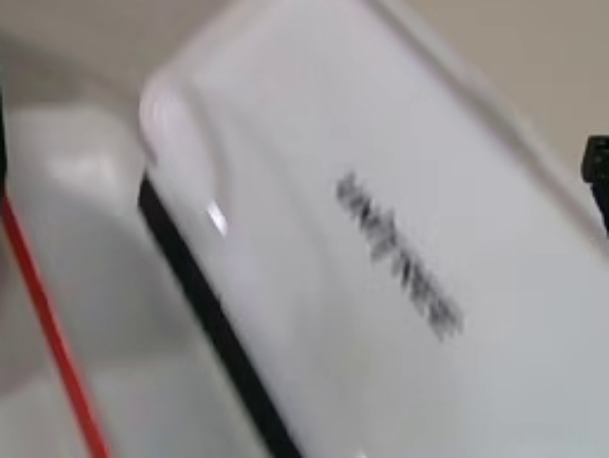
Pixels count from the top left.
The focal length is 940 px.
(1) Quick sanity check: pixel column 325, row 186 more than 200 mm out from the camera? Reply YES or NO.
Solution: YES
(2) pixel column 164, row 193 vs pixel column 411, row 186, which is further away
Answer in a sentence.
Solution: For pixel column 164, row 193 versus pixel column 411, row 186, the deeper object is pixel column 164, row 193.
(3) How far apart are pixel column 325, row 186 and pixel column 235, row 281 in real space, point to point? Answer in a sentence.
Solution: The distance of pixel column 325, row 186 from pixel column 235, row 281 is about 37 mm.
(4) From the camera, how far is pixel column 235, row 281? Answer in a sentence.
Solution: Pixel column 235, row 281 sits 268 mm from the camera.
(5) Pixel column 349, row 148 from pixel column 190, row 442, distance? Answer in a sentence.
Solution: Between pixel column 349, row 148 and pixel column 190, row 442, the distance is 89 mm.
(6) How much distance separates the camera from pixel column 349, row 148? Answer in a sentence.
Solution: The depth of pixel column 349, row 148 is 263 mm.
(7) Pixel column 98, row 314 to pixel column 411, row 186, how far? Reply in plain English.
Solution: Straight-line distance, pixel column 98, row 314 to pixel column 411, row 186: 94 mm.
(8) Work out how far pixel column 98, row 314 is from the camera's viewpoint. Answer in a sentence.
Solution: The depth of pixel column 98, row 314 is 264 mm.
